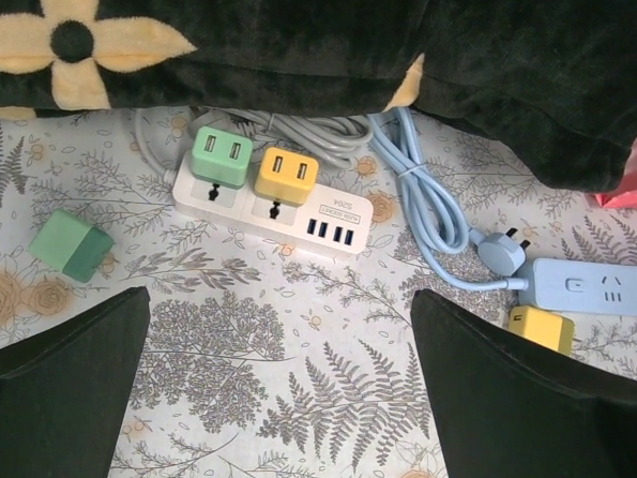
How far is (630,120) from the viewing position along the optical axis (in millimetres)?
339

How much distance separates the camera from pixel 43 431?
0.270 feet

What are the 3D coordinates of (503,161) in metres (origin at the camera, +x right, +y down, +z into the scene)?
(0.178, -0.075, 0.455)

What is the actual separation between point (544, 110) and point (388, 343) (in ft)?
0.698

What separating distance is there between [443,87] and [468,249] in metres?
0.151

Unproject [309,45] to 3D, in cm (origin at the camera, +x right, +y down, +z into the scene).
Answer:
(-0.6, -12.4, 29.6)

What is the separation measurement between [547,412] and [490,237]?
13.85 inches

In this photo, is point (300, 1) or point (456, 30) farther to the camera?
point (456, 30)

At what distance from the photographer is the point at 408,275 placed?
16.04 inches

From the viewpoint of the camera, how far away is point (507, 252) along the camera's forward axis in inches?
15.48

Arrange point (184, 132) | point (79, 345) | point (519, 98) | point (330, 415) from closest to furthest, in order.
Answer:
point (79, 345) → point (519, 98) → point (330, 415) → point (184, 132)

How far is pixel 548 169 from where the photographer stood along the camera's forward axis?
357 millimetres

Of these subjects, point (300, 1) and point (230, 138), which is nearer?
point (300, 1)

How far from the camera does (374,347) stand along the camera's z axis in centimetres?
38.7

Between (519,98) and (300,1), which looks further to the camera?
(519,98)

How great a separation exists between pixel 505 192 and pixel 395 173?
0.362ft

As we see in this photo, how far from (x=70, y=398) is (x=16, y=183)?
331 millimetres

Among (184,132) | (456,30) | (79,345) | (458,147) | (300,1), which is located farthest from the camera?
(458,147)

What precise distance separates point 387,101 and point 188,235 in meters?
0.189

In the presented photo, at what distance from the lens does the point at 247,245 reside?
1.253 feet

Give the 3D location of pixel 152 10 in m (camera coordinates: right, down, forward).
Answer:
(-0.099, -0.136, 0.266)

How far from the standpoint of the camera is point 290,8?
0.277 meters

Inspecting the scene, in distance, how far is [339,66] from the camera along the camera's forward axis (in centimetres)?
31.4
